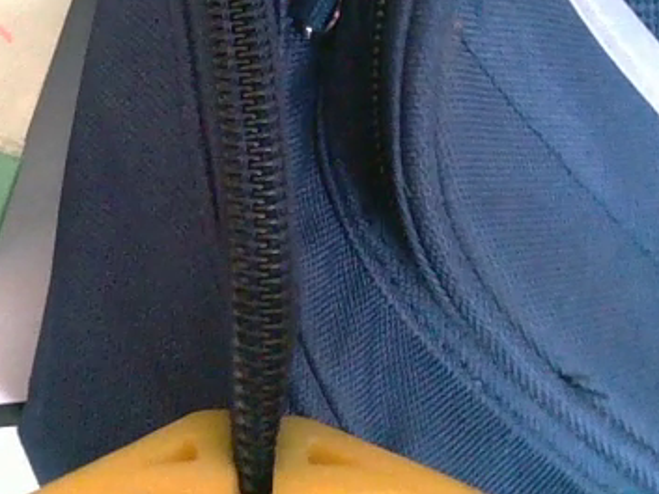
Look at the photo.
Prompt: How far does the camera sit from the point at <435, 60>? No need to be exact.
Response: 0.12 metres

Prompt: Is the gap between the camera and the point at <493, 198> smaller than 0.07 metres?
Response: no

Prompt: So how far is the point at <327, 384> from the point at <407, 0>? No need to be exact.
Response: 0.07 metres

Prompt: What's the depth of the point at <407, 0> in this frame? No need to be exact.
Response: 0.12 metres

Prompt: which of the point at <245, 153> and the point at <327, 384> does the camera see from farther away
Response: the point at <327, 384>

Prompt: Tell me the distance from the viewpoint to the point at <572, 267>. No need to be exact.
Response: 0.16 metres

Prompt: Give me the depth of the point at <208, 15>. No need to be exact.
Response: 0.09 metres

